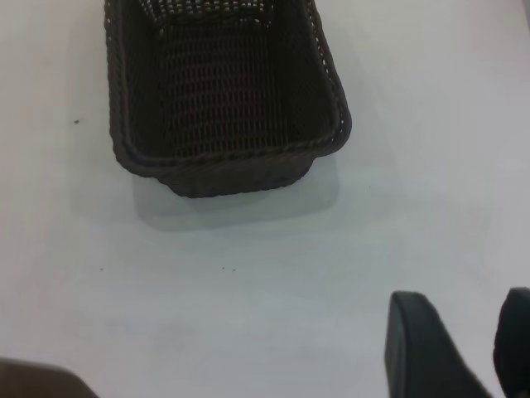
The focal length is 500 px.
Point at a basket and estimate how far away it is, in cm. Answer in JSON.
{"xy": [224, 92], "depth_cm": 54.9}
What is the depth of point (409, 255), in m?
0.475
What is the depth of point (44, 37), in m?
0.587
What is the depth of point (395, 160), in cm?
53.0
